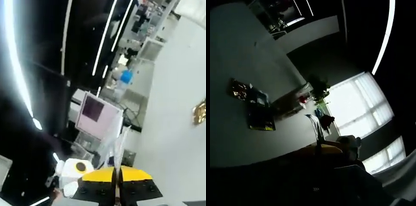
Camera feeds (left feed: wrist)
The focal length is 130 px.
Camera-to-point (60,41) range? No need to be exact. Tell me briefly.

Measured from the camera, point (60,41) is 2762 mm away.

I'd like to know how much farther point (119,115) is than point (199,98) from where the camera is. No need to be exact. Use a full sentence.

With point (199,98) set to zero depth, point (119,115) sits at 424 mm.

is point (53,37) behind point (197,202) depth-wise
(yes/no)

Yes

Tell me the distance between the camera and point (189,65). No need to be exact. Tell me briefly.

The image puts point (189,65) at a depth of 400 mm.

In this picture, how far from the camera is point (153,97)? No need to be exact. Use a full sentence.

The distance from the camera to point (153,97) comes out to 723 mm.

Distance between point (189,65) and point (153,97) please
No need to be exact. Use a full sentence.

The actual distance between point (189,65) and point (153,97) is close to 344 mm.

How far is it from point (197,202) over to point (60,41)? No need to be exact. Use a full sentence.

A string stretched from point (197,202) to point (60,41) would measure 3348 mm.

